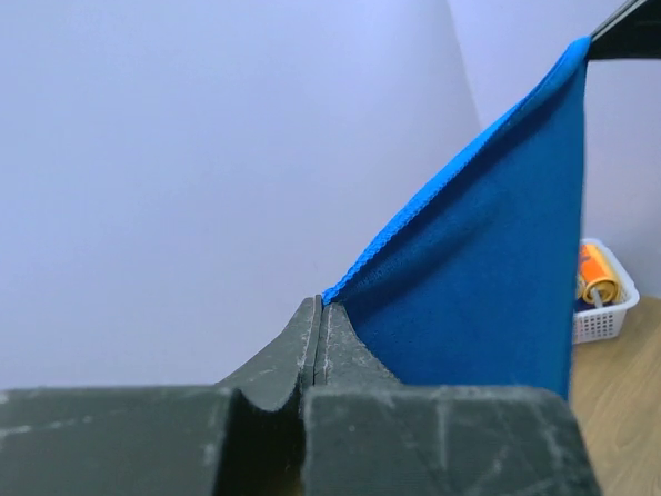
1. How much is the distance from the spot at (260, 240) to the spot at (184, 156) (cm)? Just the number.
19.7
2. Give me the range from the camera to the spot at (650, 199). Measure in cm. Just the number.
82.5
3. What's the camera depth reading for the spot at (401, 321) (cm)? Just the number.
16.7
